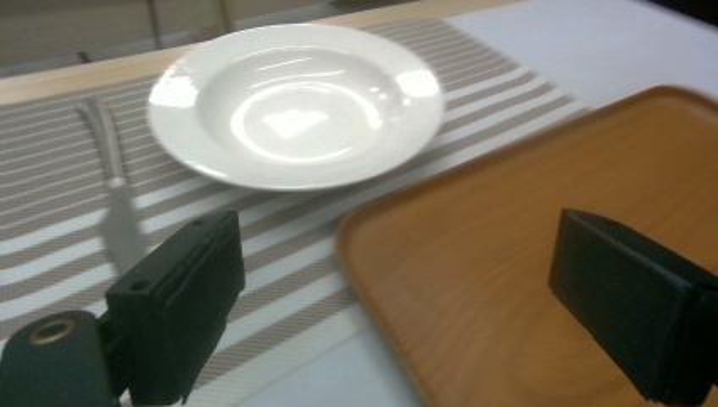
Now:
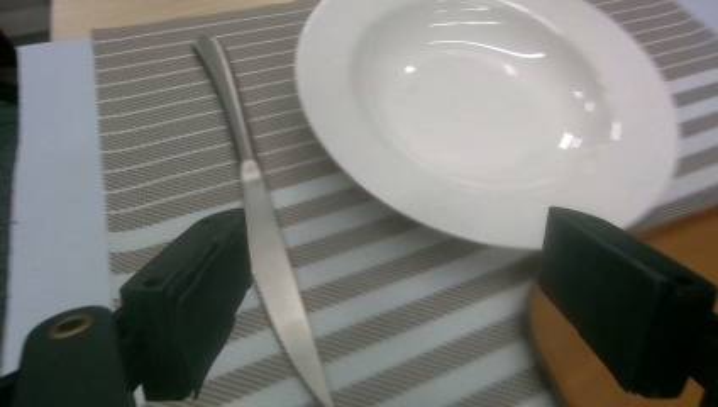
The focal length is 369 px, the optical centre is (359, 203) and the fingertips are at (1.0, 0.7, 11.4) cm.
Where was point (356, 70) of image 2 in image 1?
[200, 104]
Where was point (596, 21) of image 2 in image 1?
[370, 39]
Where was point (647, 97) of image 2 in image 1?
[421, 79]
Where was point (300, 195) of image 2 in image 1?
[160, 196]
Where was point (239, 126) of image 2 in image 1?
[110, 156]
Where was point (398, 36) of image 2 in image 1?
[236, 81]
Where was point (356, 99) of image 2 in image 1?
[203, 125]
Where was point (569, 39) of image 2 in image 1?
[355, 54]
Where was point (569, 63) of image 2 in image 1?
[361, 70]
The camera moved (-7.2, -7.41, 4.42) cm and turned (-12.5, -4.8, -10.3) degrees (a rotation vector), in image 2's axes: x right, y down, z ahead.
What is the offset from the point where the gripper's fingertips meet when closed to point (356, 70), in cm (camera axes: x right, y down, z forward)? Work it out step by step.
Match in image 1: (200, 104)
Lens distortion: small
With the camera's turn undone = (200, 104) rotated by (12.5, 4.8, 10.3) degrees = (251, -11)
Parallax in x = 251 - 356 = -105 px
Pixels from centre = 251 - 359 = -108 px
Depth = (focal length × move right - pixels from centre × move ahead) / parallax = (369 × (-7.2) - (-108) × 4.42) / (-105) = (-2656.8 - (-477.36)) / (-105) = -2179.44 / (-105) = 20.8 cm
Right of the camera = (x - centre x) × depth / focal length = (356 - 359) × 20.8 / 369 = -0.2 cm
Down from the camera = (y - centre y) × depth / focal length = (70 - 203) × 20.8 / 369 = -7.5 cm
Offset = (right, down, depth) - fingertips = (-0.2, -7.5, 20.8) - (1.0, 0.7, 11.4) = (-1.2, -8.2, 9.4) cm
Is that point where the fingertips would close? no
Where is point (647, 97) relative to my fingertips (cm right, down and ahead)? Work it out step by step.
Match in image 1: (421, 79)
Lens distortion: small
With the camera's turn undone = (421, 79) rotated by (12.5, 4.8, 10.3) degrees = (493, -4)
Parallax in x = 493 - 647 = -154 px
Pixels from centre = 493 - 359 = 134 px
Depth = (focal length × move right - pixels from centre × move ahead) / parallax = (369 × (-7.2) - 134 × 4.42) / (-154) = (-2656.8 - 592.28) / (-154) = -3249.08 / (-154) = 21.1 cm
Right of the camera ≈ 16.7 cm
Down from the camera ≈ -6.2 cm
Offset = (right, down, depth) - fingertips = (16.7, -6.2, 21.1) - (1.0, 0.7, 11.4) = (15.7, -6.9, 9.7) cm
Is that point where the fingertips would close? no
